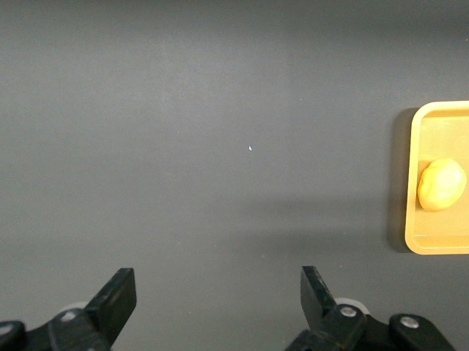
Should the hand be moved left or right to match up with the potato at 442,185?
right
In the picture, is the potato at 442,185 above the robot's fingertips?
yes
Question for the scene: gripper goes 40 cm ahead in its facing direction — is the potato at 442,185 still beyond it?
no
